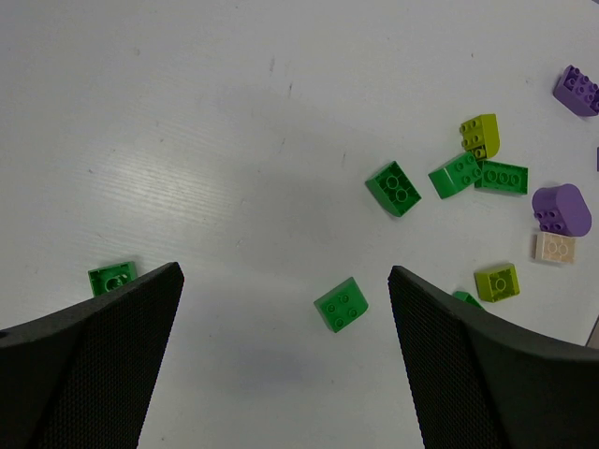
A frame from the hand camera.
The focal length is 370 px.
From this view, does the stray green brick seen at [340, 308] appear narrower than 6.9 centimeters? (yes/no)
Yes
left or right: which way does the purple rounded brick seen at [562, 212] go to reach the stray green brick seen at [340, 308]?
Left
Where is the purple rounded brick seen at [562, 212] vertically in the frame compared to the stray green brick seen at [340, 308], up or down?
Up
